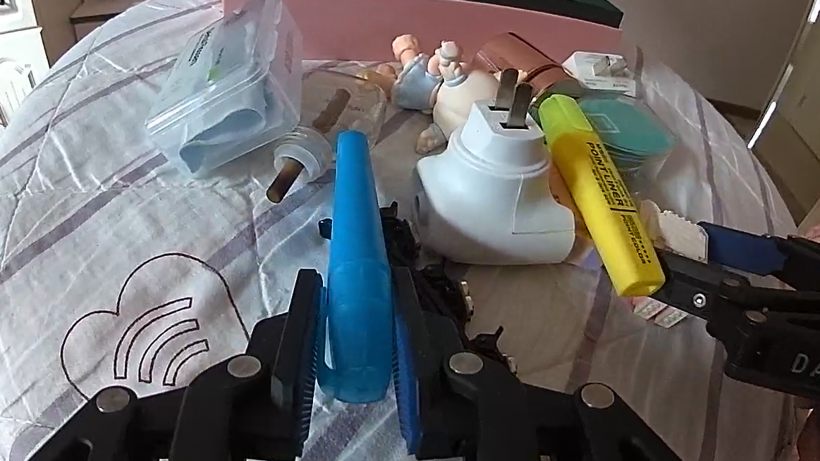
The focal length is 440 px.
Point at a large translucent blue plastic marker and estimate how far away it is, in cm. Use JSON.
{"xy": [356, 359], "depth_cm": 8.9}
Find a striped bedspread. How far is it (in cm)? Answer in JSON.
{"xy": [101, 271], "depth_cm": 13.4}
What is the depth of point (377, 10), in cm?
24.7
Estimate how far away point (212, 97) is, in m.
0.159
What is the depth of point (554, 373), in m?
0.122
